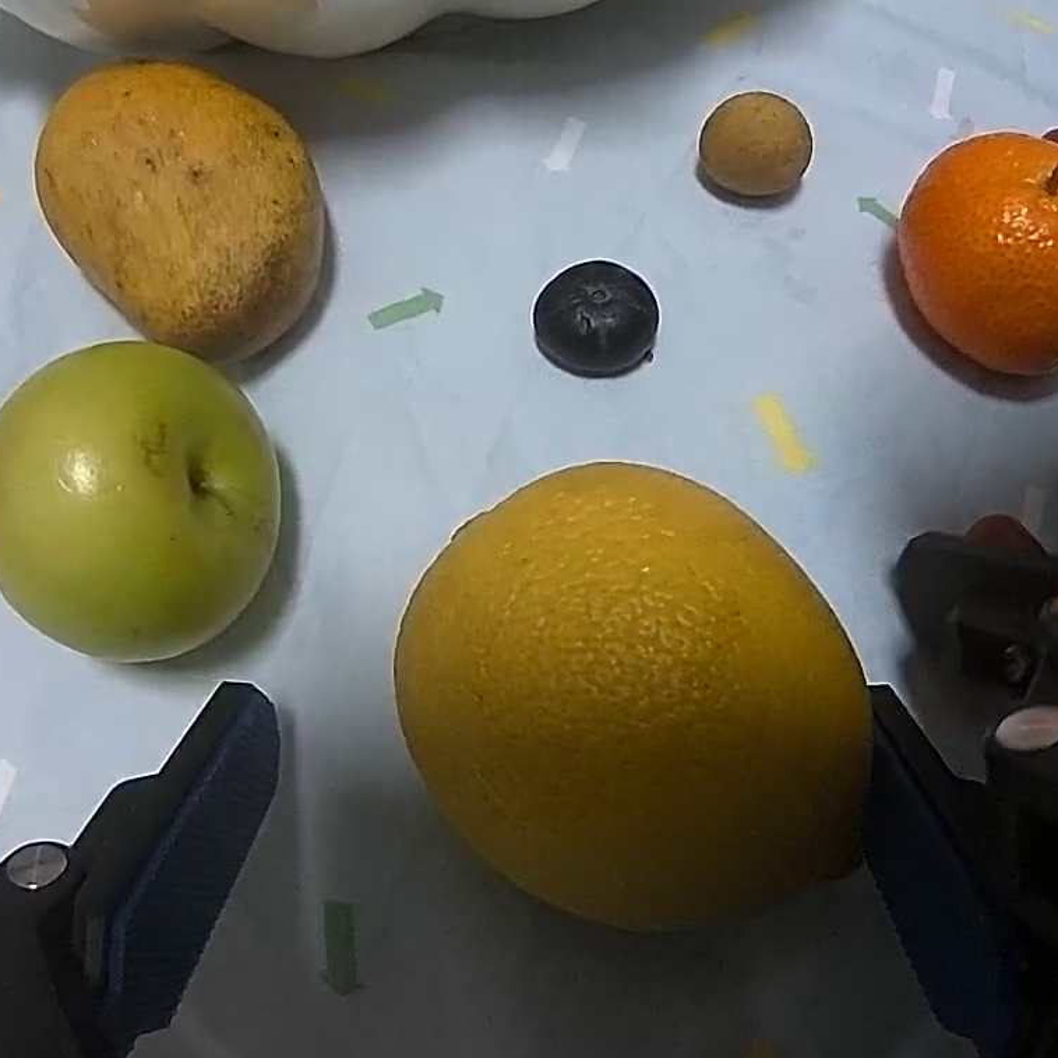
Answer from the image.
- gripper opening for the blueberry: 0.02 m
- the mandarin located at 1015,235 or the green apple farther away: the mandarin
